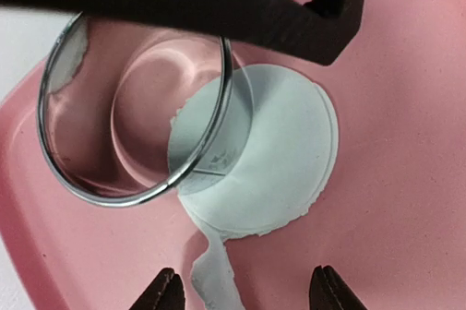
Which way should the pink tray at column 441, row 174 slide to get closer to the centre of the photo, left or right?
A: left
B: right
A
Which half of the picture (left or right) would you mask so that the part of the pink tray at column 441, row 174 stays visible?
A: right
B: left
B
